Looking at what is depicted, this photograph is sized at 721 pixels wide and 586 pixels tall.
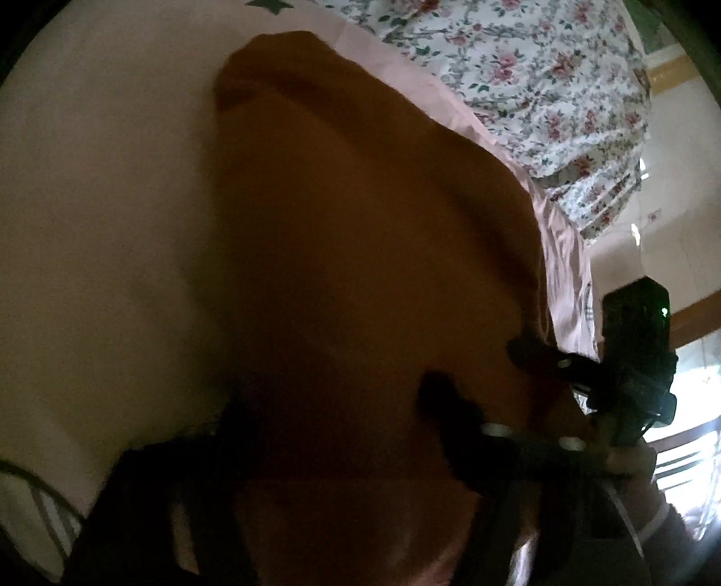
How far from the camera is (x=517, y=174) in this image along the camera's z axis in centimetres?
34.4

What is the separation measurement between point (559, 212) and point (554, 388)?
45.8 cm

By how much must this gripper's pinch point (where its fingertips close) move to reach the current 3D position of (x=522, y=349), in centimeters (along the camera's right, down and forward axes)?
(10.3, -0.6, 1.6)

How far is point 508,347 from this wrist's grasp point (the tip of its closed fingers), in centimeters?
9.3

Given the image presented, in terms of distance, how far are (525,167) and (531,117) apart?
102mm

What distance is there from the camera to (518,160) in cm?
35.3

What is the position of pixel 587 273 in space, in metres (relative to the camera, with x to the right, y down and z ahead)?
(0.546, -0.066, 0.482)

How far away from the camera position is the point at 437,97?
238mm

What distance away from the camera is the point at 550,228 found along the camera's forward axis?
36.5cm

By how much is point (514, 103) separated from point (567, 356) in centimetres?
34.1

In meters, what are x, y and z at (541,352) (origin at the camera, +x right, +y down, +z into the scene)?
(0.114, 0.031, 0.140)

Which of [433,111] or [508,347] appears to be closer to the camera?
[508,347]

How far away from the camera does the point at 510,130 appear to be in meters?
0.301

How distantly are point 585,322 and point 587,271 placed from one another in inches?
7.18

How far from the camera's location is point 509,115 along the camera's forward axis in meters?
0.278

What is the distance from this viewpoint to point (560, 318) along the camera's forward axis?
0.987 ft

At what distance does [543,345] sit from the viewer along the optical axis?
0.142m

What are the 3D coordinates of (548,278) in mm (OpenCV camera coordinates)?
(251, -30, 296)

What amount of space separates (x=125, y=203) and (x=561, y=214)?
629 mm

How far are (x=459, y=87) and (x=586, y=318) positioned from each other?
1.605 ft

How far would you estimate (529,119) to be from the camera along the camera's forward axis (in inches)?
11.02
